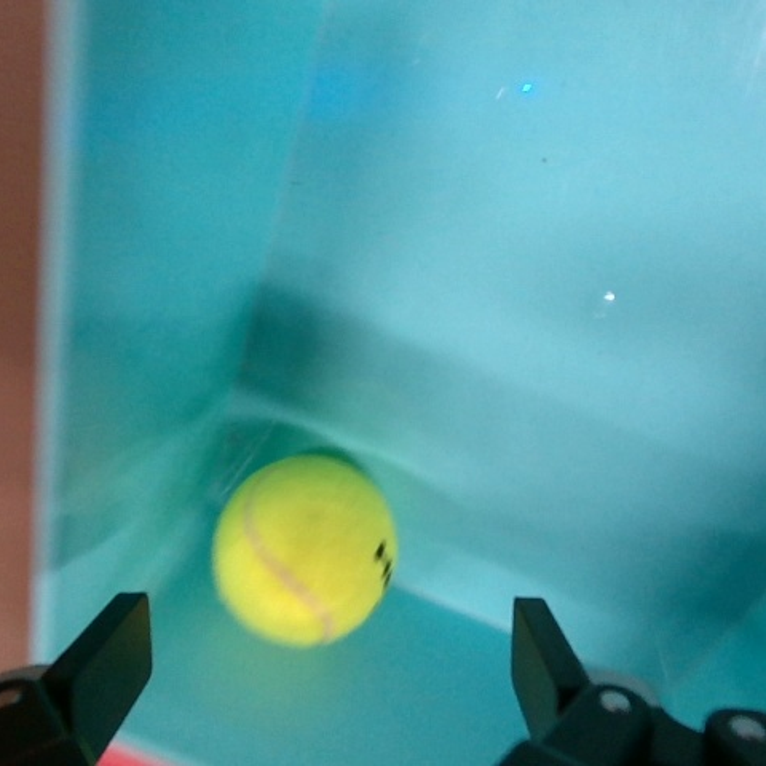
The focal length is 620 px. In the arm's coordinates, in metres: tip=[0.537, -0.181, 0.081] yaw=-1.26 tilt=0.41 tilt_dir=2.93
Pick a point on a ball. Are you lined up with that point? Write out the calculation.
Ball: pixel (304, 549)
Going straight down, the gripper lands at: (390, 448)
Gap right in the image ≈ -0.021 m
Gap up in the image ≈ -0.013 m
Image right, in the arm's axes = (cos(yaw), sin(yaw)) = (cos(-1.26), sin(-1.26)) = (0.306, -0.952)
Image up, in the arm's axes = (-sin(yaw), cos(yaw)) = (0.952, 0.306)
Move = gap right × image right + gap up × image up = -0.021 × (0.306, -0.952) + (-0.013) × (0.952, 0.306) = (-0.019, 0.016) m
Target = tip + move = (0.537, -0.181) + (-0.019, 0.016) = (0.518, -0.165) m
Length of the move = √((-0.019)² + 0.016²) = 0.025 m
Lined up (within 0.02 m)? 0.025 ≥ 0.02, so no
